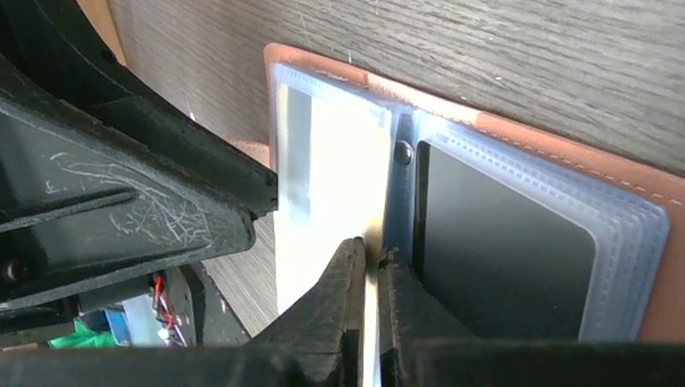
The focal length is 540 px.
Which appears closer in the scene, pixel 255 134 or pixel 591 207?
pixel 591 207

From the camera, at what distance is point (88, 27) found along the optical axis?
0.197m

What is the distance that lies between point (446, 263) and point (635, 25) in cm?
6.4

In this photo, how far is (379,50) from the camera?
5.56 inches

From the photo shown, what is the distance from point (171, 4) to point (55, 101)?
0.151 m

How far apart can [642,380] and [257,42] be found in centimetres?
19.5

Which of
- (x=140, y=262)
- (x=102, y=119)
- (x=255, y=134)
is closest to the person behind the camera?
(x=140, y=262)

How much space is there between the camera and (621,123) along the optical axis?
0.087 m

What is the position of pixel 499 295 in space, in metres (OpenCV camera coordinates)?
(0.033, 0.022, 0.111)

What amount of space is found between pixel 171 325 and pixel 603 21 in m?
0.404

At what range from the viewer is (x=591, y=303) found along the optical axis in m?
0.090

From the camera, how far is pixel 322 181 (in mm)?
163

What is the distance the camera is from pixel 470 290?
118 mm

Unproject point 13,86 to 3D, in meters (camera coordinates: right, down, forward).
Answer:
(-0.088, -0.029, 0.151)

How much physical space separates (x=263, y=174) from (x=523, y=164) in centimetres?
10.3

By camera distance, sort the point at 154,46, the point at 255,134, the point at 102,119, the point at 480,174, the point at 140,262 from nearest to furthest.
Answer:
the point at 480,174
the point at 140,262
the point at 102,119
the point at 255,134
the point at 154,46

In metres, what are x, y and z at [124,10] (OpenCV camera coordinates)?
(-0.150, -0.127, 0.384)

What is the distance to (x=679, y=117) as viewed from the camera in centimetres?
7.9

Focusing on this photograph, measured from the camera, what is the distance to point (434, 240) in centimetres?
12.6

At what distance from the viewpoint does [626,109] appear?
0.282ft

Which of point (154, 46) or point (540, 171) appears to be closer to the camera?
point (540, 171)

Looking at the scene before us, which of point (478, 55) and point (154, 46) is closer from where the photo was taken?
point (478, 55)

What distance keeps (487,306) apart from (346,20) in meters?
0.087
